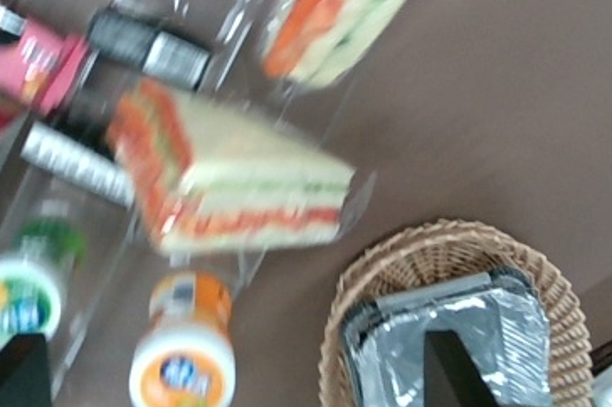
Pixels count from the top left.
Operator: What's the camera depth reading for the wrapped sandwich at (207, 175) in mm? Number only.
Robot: 288
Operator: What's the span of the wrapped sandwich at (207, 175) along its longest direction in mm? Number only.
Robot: 140
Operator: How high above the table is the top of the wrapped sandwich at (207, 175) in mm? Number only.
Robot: 254
